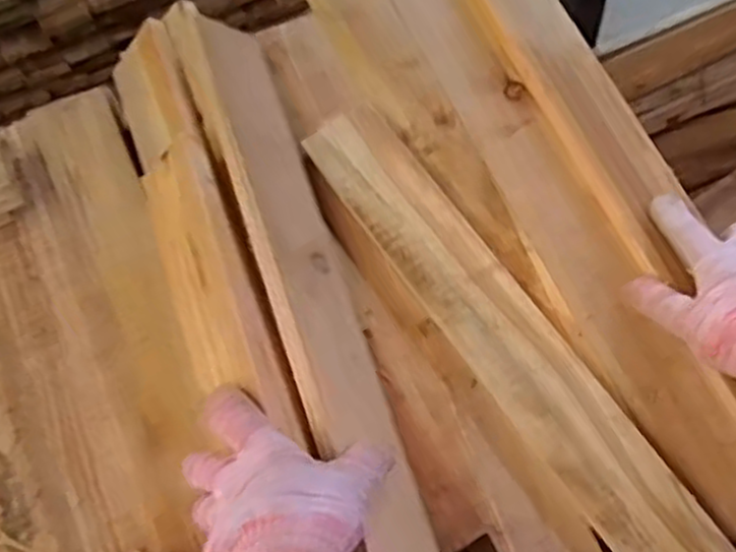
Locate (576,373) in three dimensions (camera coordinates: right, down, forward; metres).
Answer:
(0.143, 0.066, 0.520)

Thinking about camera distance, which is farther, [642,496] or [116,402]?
[116,402]

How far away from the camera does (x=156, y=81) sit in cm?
63.5

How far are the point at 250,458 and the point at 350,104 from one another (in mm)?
314

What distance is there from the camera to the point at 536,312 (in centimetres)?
54.7

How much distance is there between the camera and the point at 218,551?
430mm

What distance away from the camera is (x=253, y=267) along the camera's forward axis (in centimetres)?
55.5

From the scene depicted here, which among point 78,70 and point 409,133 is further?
point 78,70

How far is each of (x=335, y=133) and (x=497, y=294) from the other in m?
0.178

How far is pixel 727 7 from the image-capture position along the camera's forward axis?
110.3cm

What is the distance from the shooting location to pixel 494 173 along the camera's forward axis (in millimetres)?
607

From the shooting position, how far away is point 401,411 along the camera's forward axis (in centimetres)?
54.7

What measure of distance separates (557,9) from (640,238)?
0.212 meters

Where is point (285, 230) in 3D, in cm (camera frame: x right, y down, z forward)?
(-5.5, -3.1, 55.9)

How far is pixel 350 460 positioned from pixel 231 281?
6.08 inches

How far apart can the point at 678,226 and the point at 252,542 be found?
350 millimetres

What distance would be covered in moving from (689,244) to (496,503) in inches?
8.76

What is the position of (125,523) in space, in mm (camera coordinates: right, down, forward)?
(-161, 166, 541)

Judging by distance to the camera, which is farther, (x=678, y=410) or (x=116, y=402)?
(x=116, y=402)

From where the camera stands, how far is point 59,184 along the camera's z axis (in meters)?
0.647

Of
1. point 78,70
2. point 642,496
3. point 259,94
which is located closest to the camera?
point 642,496

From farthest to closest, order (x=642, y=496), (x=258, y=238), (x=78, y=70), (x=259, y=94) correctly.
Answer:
1. (x=78, y=70)
2. (x=259, y=94)
3. (x=258, y=238)
4. (x=642, y=496)

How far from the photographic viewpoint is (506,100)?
2.053 feet
